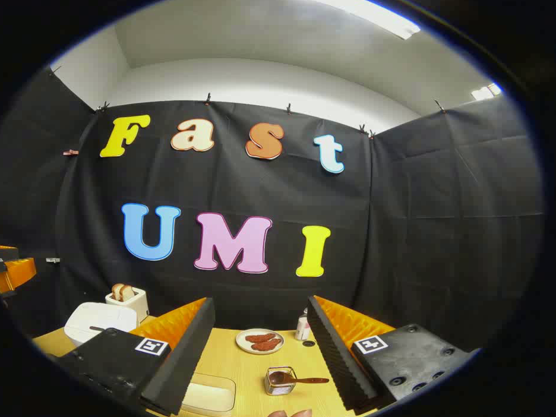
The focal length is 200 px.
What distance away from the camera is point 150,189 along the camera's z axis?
0.80 metres

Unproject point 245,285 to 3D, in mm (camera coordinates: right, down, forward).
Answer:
(-155, 425, 850)

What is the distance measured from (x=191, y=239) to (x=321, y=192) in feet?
2.43

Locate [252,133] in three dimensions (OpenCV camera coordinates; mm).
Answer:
(-138, -496, 1024)

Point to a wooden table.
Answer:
(242, 365)

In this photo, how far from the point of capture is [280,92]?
51.14 inches

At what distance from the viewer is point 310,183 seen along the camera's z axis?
1.05m

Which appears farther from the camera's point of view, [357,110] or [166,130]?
[357,110]

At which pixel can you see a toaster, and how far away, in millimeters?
[129, 302], 486 millimeters

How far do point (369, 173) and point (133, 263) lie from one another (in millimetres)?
1552

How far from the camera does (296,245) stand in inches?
37.44

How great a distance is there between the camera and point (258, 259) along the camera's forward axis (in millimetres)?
890

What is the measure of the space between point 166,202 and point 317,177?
82.8cm

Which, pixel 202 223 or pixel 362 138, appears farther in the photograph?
pixel 362 138

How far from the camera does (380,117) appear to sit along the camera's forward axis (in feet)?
5.01

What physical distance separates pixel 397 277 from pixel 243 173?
1.02 metres

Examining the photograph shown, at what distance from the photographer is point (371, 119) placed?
146.8cm

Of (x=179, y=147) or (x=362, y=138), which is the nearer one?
(x=179, y=147)

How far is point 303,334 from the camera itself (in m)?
0.62
